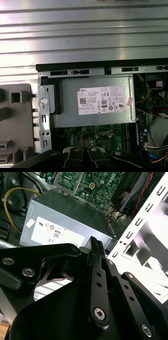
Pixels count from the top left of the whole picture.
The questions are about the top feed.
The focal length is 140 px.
Question: Which is nearer to us in this shot, point 67,91 or point 90,158?
Answer: Point 90,158.

Question: Is the camera closer to point 121,8 than to point 125,115? (Y/N)
Answer: N.

Question: So how far away from us is point 91,19 in this picture?
Answer: 0.40 metres.

Question: Tell me the distance between the labelled box at 95,105 and point 57,87.
Answer: 0.07 metres.

